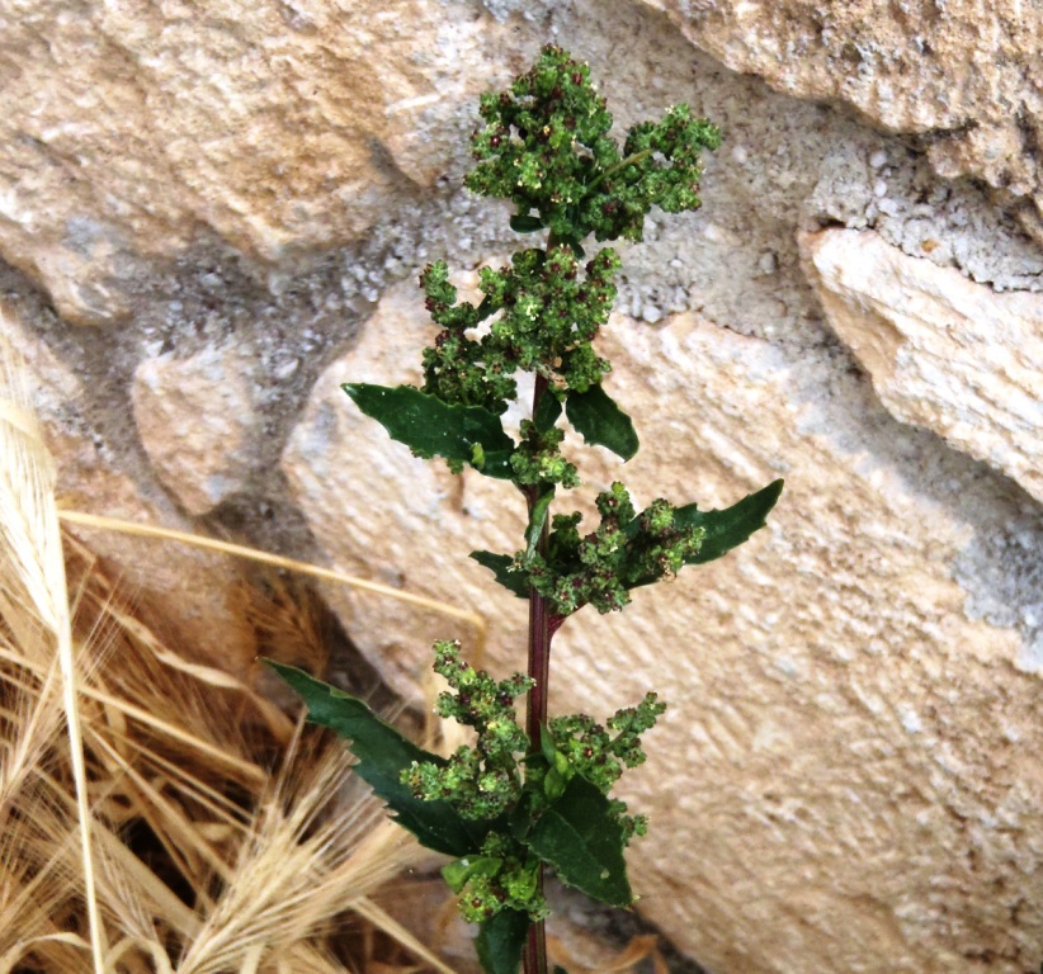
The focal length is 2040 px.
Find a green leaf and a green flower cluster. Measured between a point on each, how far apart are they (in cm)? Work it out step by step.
Green leaf: pixel (386, 764), depth ≈ 34.7 cm
Green flower cluster: pixel (583, 157), depth ≈ 31.1 cm
Difference in the image plane ≈ 10.3 cm
Depth difference = 34.7 − 31.1 = 3.6 cm
Distance = √(difference in the image plane² + depth difference²) = √(10.3² + 3.6²) = 10.9 cm
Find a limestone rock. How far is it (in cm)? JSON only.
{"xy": [198, 422], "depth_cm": 42.8}
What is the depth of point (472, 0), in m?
0.378
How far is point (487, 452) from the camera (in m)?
0.311
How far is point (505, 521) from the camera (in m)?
0.416
